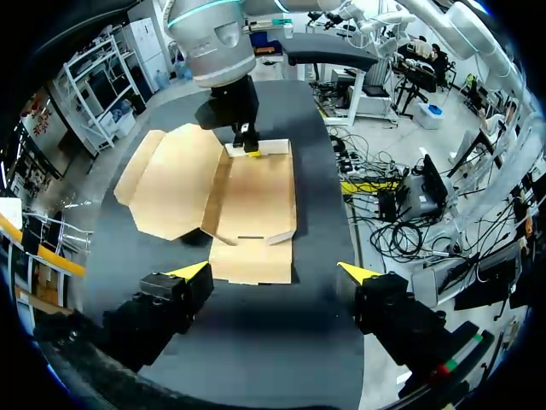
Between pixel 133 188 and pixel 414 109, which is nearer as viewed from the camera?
pixel 133 188

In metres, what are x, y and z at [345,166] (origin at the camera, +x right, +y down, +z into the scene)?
(0.524, -0.255, 1.255)

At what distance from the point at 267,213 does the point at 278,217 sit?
0.068 feet

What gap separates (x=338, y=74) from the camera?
1599mm

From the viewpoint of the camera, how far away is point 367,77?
52.94 inches

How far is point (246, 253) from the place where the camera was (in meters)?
0.28

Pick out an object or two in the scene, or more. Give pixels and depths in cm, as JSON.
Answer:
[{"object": "half-folded brown cardboard box", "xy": [256, 192], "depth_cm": 33.7}]

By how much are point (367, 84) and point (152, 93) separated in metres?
3.91

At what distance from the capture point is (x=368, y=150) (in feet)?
4.55

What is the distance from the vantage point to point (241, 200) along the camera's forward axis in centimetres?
33.2

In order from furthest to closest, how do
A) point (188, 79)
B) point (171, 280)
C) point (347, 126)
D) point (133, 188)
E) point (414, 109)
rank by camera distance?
point (188, 79) → point (414, 109) → point (347, 126) → point (133, 188) → point (171, 280)

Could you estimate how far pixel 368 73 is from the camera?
4.238 feet

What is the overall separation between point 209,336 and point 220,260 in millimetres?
135

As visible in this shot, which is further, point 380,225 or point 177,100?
point 380,225

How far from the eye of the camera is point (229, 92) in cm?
21.6

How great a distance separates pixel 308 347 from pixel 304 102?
23.72 inches

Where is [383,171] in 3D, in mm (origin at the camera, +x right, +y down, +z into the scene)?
(870, -233, 1241)

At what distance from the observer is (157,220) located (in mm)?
229
